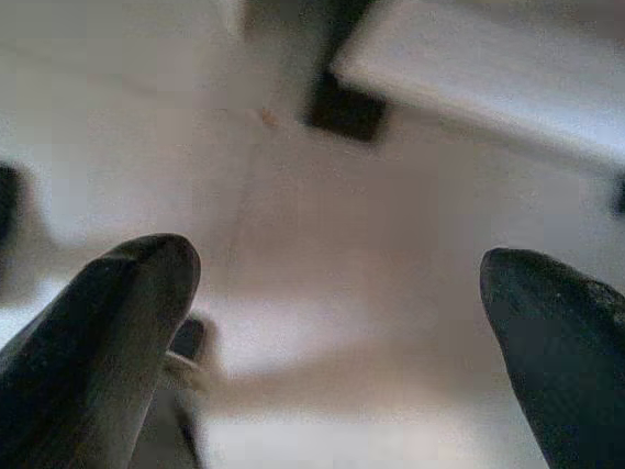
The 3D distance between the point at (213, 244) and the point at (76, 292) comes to 58.2cm.
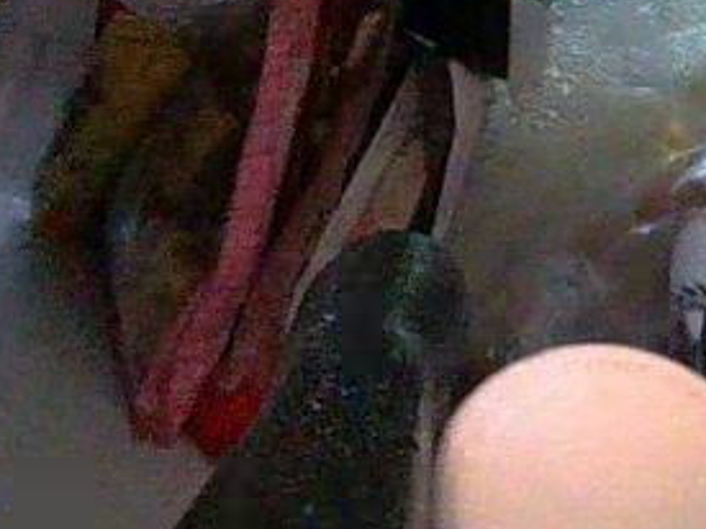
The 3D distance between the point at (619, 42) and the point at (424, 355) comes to 29.5cm.
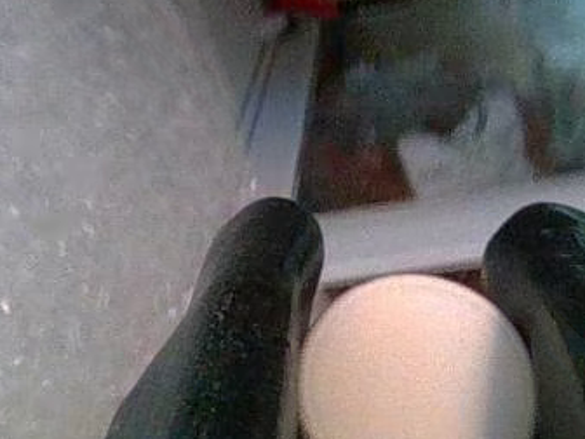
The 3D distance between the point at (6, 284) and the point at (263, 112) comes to 27.2cm.
